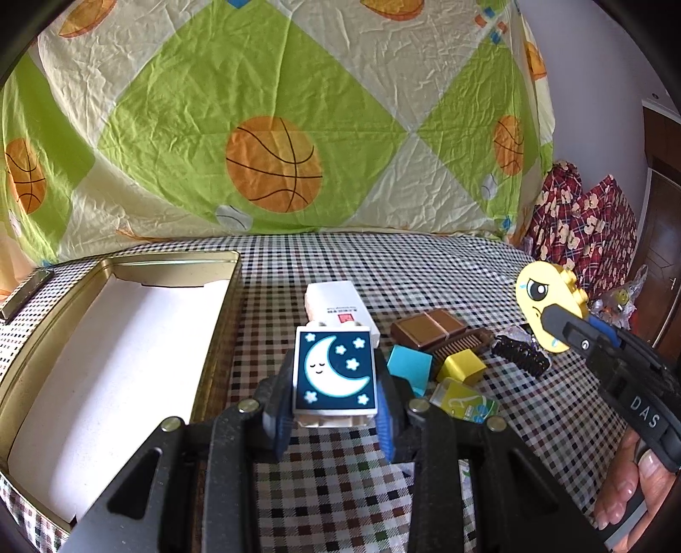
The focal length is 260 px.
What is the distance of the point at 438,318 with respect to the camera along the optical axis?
0.831 ft

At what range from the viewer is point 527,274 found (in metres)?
0.136

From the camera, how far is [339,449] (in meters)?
0.146

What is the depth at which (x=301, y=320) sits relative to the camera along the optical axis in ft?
0.855

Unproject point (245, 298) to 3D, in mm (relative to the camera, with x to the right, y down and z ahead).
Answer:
(-99, 9, 284)

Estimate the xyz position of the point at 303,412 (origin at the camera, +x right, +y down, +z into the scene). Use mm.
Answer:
(-11, 44, 87)

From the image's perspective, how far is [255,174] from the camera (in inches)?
14.04

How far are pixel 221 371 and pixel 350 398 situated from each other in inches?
4.38

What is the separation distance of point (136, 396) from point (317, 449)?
142mm

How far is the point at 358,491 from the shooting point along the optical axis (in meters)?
0.121

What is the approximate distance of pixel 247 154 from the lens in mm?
337

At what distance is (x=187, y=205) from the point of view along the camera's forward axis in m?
0.363

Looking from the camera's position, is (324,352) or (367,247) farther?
(367,247)

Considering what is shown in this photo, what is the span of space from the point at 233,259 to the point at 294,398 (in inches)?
8.30

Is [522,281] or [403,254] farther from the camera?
[403,254]

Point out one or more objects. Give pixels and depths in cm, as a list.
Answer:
- white box [338, 304]: 20.6 cm
- checked cloth [408, 263]: 40.2 cm
- sheet [255, 127]: 31.8 cm
- gold tin [215, 336]: 15.7 cm

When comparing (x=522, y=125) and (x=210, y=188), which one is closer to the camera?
(x=210, y=188)

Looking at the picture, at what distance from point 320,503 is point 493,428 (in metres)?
0.110
